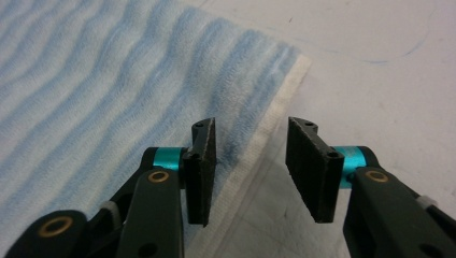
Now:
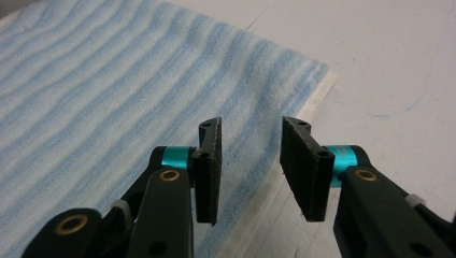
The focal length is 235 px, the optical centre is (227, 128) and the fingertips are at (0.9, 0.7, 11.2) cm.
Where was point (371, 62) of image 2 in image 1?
[367, 5]
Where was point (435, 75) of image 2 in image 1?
[439, 13]
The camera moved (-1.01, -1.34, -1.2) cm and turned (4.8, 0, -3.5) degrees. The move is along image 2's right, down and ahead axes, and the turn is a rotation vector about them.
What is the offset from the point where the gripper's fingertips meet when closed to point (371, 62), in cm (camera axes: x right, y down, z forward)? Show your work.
In image 1: (367, 5)
Lens distortion: small
Without the rotation = (367, 5) rotated by (-4.8, 0, 3.5) degrees = (368, 37)
Parallax in y = 37 − 62 = -25 px
Pixels from centre = 37 − 128 = -91 px
Depth = (focal length × move down − pixels from centre × move ahead) ÷ parallax = (235 × (-1.34) − (-91) × (-1.2)) ÷ (-25) = (-314.9 − 109.2) ÷ (-25) = -424.1 ÷ (-25) = 17.0 cm
Right of the camera = (x − centre x) × depth ÷ focal length = (371 − 227) × 17.0 ÷ 235 = 10.4 cm
Down from the camera = (y − centre y) × depth ÷ focal length = (62 − 128) × 17.0 ÷ 235 = -4.8 cm
From the fingertips = (right, down, depth) − fingertips = (10.4, -4.8, 17.0) − (0.9, 0.7, 11.2) = (9.5, -5.5, 5.8) cm
Between the fingers? no
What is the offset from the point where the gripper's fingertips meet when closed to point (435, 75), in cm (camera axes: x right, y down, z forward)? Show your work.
In image 1: (439, 13)
Lens distortion: small
Without the rotation = (439, 13) rotated by (-4.8, 0, 3.5) degrees = (438, 49)
Parallax in y = 49 − 75 = -26 px
Pixels from centre = 49 − 128 = -79 px
Depth = (focal length × move down − pixels from centre × move ahead) ÷ parallax = (235 × (-1.34) − (-79) × (-1.2)) ÷ (-26) = (-314.9 − 94.8) ÷ (-26) = -409.7 ÷ (-26) = 15.8 cm
Right of the camera = (x − centre x) × depth ÷ focal length = (435 − 227) × 15.8 ÷ 235 = 14.0 cm
Down from the camera = (y − centre y) × depth ÷ focal length = (75 − 128) × 15.8 ÷ 235 = -3.6 cm
From the fingertips = (right, down, depth) − fingertips = (14.0, -3.6, 15.8) − (0.9, 0.7, 11.2) = (13.1, -4.3, 4.6) cm
Between the fingers? no
